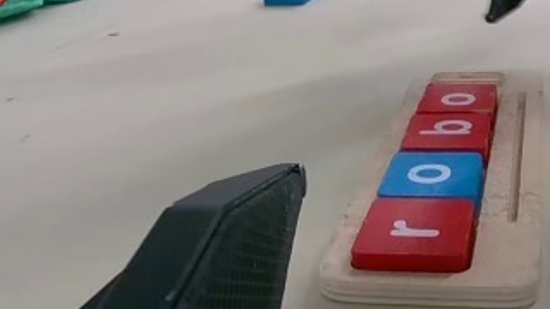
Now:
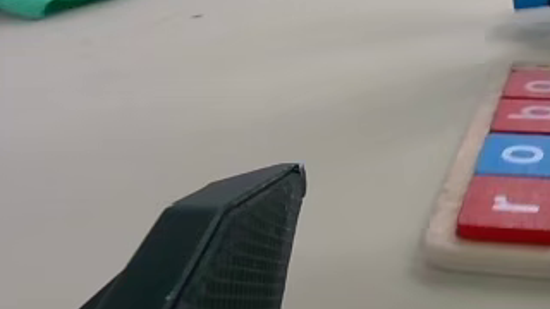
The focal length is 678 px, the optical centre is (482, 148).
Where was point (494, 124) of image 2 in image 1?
[404, 141]
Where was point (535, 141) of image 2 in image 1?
[444, 159]
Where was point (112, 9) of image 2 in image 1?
[23, 30]
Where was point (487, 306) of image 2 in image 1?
out of view
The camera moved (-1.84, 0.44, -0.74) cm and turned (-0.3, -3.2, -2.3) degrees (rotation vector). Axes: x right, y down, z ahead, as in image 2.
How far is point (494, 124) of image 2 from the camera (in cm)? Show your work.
Same point in image 1: (404, 141)
Lens distortion: small
With the camera's turn undone = (404, 141) rotated by (0.3, 3.2, 2.3) degrees = (443, 135)
Shift in x = 443 - 494 = -51 px
Pixels from centre = 443 - 482 = -39 px
Depth = (focal length × move right - pixels from centre × move ahead) / shift = (678 × (-1.84) - (-39) × (-0.74)) / (-51) = (-1247.52 - 28.86) / (-51) = -1276.38 / (-51) = 25.0 cm
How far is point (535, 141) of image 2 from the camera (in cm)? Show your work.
Same point in image 1: (444, 159)
Lens distortion: small
With the camera's turn undone = (444, 159) rotated by (0.3, 3.2, 2.3) degrees = (482, 155)
Shift in x = 482 - 535 = -53 px
Pixels from centre = 482 - 482 = 0 px
Depth = (focal length × move right - pixels from centre × move ahead) / shift = (678 × (-1.84) - 0 × (-0.74)) / (-53) = (-1247.52 - 0) / (-53) = -1247.52 / (-53) = 23.5 cm
